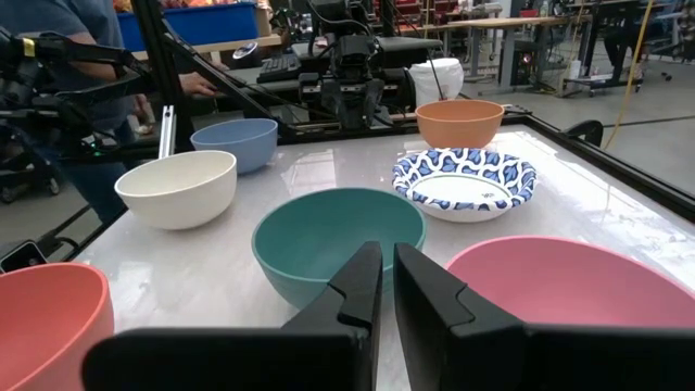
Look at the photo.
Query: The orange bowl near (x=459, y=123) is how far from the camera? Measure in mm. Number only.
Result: 562
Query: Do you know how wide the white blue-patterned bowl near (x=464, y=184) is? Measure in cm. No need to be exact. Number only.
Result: 18
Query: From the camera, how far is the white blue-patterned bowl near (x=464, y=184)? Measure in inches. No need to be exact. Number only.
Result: 20
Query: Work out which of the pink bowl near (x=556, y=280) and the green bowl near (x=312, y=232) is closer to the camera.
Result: pink bowl
